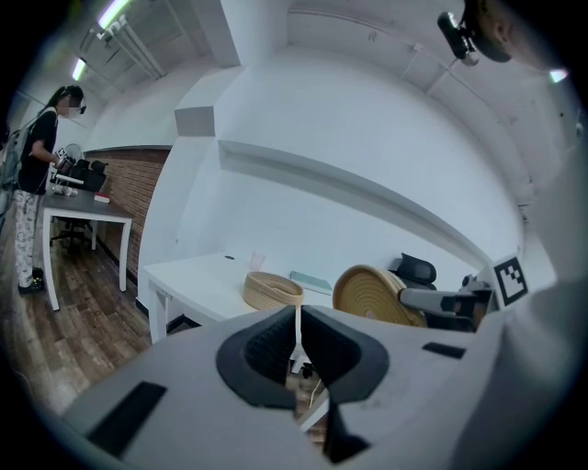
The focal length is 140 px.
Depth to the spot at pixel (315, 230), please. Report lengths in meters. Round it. 0.90 m
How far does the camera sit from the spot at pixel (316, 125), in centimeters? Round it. 75 cm
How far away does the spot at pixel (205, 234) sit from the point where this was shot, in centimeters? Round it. 91 cm
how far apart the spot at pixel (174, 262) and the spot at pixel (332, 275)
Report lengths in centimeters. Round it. 88 cm
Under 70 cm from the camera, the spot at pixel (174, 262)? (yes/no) Yes
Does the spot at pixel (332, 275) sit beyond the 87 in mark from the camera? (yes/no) No
